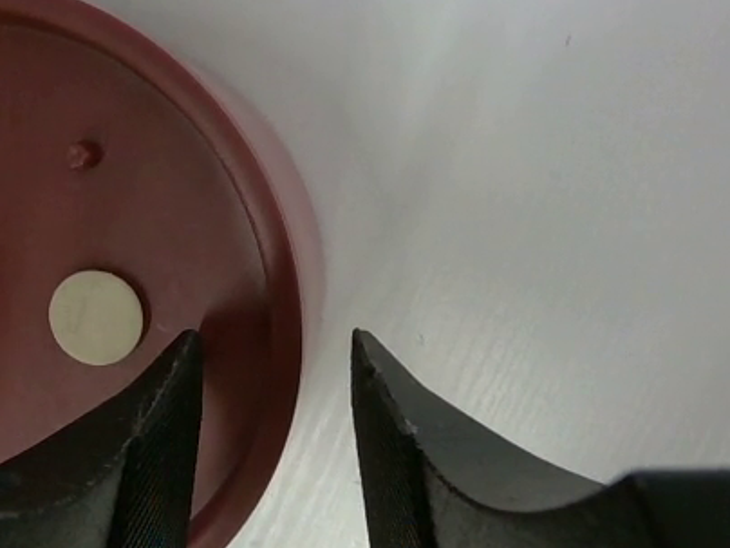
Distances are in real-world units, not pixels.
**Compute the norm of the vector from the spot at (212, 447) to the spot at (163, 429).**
~0.054 m

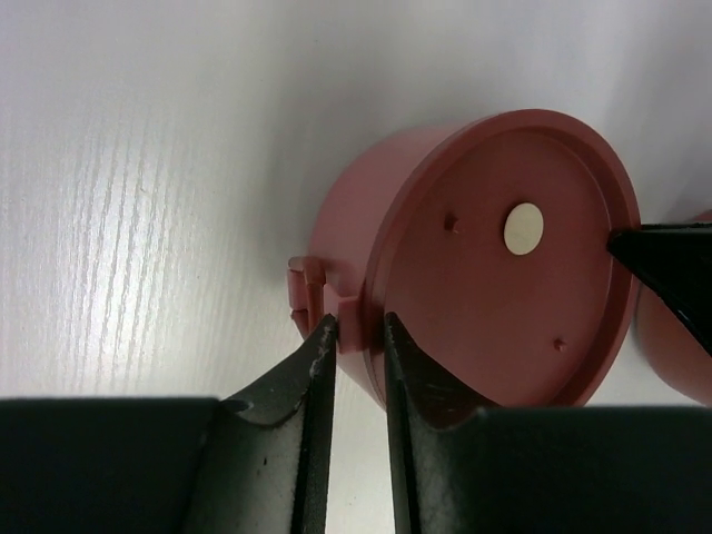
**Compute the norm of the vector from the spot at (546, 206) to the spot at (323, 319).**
~0.114 m

